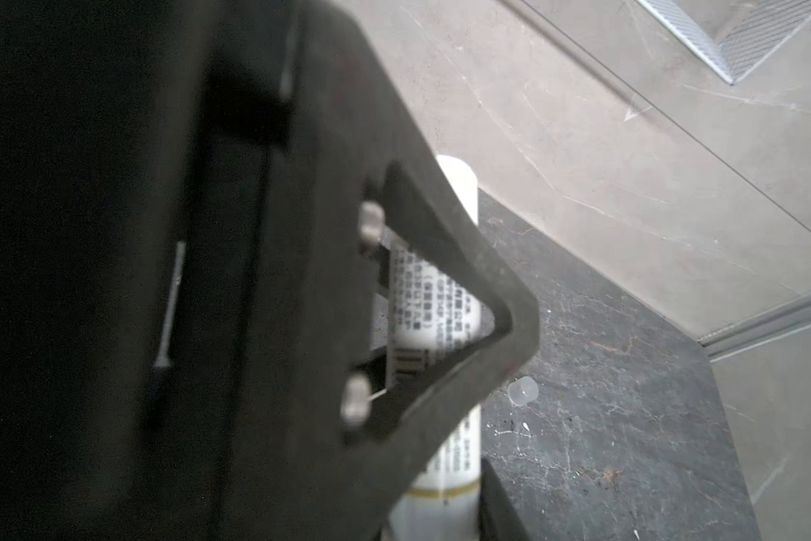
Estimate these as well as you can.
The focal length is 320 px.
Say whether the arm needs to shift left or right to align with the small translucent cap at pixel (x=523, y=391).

Right, I think.

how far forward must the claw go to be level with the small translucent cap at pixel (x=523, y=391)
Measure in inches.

About 8.0 inches.

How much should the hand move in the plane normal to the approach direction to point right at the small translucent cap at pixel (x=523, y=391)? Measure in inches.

The gripper should go 4.1 inches to the right and 6.6 inches down.

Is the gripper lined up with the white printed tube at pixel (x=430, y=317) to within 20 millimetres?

No

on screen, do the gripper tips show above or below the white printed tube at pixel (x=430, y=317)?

In the picture, the gripper tips are below the white printed tube at pixel (x=430, y=317).

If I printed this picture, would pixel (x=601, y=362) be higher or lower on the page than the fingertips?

Pixel (x=601, y=362) is higher in the picture.

